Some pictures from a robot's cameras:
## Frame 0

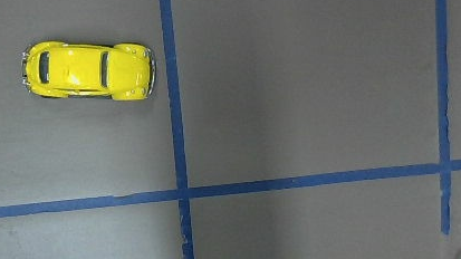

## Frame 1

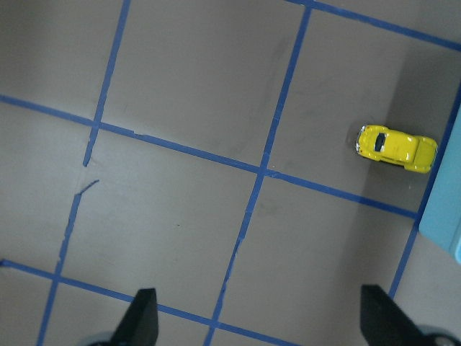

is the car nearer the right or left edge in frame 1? right
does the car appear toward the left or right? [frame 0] left
